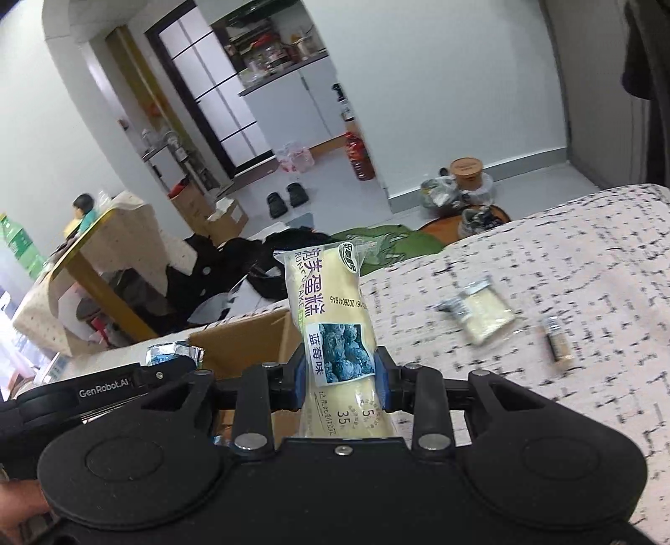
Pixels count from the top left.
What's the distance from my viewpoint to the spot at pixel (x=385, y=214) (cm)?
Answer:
Depth: 141.1 centimeters.
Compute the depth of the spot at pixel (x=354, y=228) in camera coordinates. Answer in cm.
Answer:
143.1 centimeters or so.
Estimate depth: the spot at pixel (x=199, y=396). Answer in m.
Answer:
It's about 0.072 meters away.
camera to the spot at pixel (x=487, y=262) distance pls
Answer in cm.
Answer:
That's 35.6 centimeters.
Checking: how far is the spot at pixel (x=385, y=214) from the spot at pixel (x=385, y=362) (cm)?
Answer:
The distance is about 135.0 centimeters.
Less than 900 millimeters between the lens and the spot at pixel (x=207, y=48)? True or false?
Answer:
False
